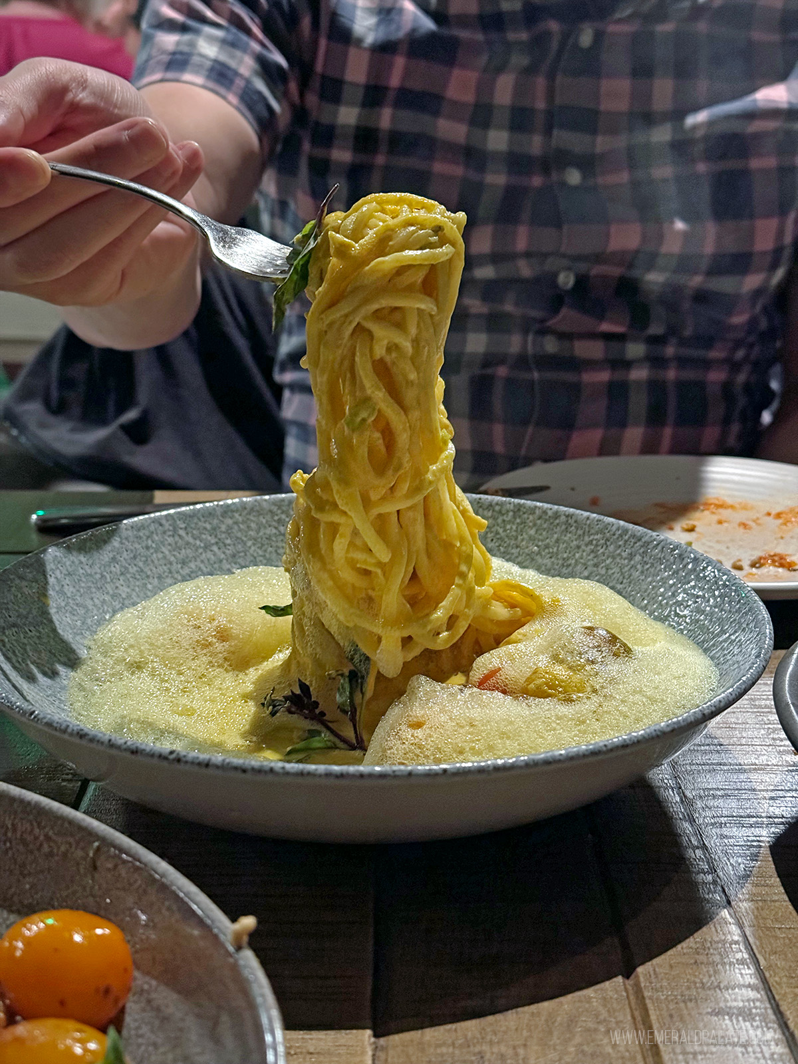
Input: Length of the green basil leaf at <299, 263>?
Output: 4.9 centimeters
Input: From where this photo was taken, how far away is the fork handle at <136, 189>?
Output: 48.9 centimeters
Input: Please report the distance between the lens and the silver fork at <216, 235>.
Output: 49.4 centimeters
